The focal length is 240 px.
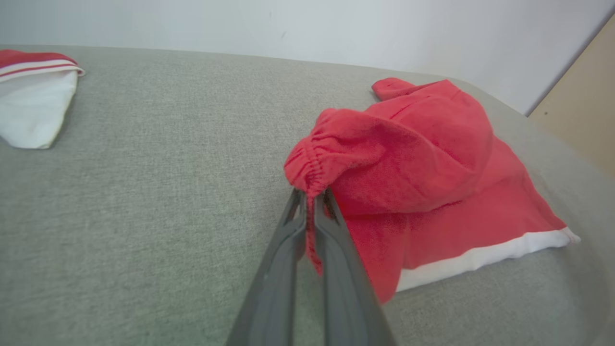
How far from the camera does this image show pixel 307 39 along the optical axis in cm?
55.1

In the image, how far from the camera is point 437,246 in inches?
6.97

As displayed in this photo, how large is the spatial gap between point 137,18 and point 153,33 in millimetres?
34

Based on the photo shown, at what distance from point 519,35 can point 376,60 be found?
57.8 centimetres

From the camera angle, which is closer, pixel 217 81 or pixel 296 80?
pixel 217 81

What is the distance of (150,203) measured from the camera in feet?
0.46

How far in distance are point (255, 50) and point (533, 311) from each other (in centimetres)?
61.7

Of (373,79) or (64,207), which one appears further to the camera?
(373,79)

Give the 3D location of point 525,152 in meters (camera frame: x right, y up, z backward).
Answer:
(0.321, 0.048, -0.327)

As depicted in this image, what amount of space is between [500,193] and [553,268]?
8.2 cm

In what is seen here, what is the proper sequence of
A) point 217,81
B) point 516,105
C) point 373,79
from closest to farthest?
point 217,81, point 373,79, point 516,105

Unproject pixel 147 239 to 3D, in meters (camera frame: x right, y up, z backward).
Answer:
(-0.089, -0.030, -0.127)

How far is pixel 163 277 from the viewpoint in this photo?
0.12 meters

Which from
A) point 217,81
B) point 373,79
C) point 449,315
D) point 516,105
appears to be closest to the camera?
point 449,315

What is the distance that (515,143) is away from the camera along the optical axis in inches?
13.40

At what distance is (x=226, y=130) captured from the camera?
19.7 cm

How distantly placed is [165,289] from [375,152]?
127 millimetres

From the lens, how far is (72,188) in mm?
134

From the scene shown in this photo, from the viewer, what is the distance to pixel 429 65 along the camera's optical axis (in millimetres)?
723

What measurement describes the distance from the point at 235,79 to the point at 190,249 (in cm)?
21.2

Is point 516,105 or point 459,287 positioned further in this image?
point 516,105

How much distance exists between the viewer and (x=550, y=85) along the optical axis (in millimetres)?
1025

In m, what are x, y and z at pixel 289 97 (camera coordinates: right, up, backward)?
(-0.019, 0.099, -0.263)
